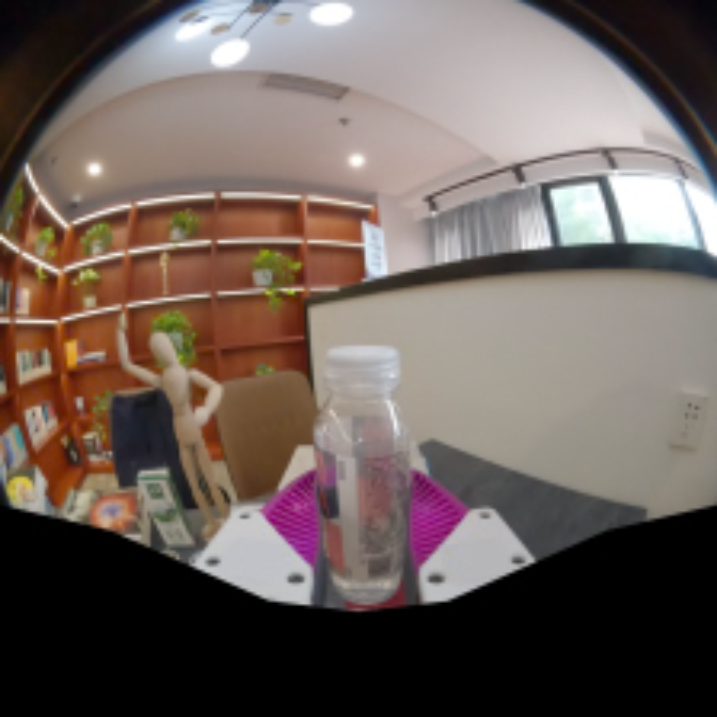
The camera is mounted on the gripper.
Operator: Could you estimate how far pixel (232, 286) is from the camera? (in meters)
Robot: Pixel (232, 286) has a depth from the camera of 2.12 metres.
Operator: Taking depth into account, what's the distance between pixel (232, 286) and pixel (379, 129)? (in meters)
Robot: Going straight from pixel (232, 286) to pixel (379, 129) covers 1.70 metres.
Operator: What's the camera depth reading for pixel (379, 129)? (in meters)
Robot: In this image, the depth of pixel (379, 129) is roughly 1.46 metres.
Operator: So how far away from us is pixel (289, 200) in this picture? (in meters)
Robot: The distance from the camera to pixel (289, 200) is 2.16 metres.
